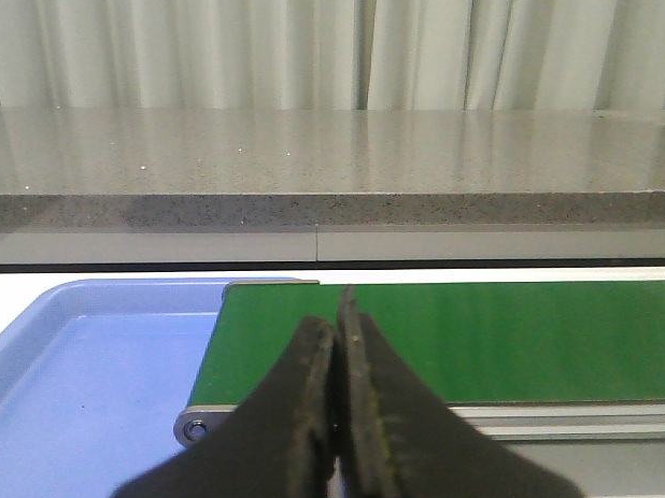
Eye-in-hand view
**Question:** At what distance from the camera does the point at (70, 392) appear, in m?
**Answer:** about 0.417 meters

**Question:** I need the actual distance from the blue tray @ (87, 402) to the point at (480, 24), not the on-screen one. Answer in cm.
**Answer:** about 100.3 centimeters

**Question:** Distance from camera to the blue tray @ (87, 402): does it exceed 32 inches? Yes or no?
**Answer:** no

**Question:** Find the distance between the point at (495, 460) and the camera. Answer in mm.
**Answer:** about 66 millimeters

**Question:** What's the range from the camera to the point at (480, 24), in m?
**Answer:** about 1.067 meters

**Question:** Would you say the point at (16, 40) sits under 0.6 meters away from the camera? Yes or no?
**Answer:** no

